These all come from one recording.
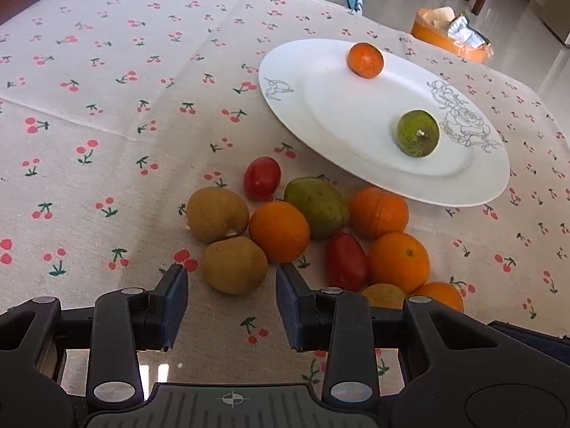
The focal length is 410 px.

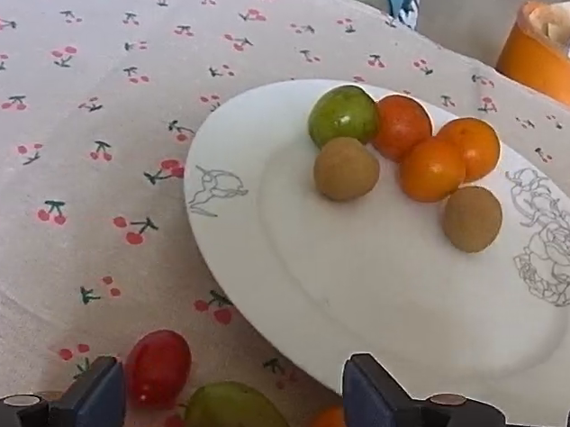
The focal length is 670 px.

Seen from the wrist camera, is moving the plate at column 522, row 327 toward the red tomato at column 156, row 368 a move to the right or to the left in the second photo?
Left
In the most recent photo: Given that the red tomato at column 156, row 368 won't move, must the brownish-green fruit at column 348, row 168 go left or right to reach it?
Left
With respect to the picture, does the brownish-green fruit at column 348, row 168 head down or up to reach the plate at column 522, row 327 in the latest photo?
Down
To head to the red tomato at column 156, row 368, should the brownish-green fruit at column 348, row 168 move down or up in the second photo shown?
Down
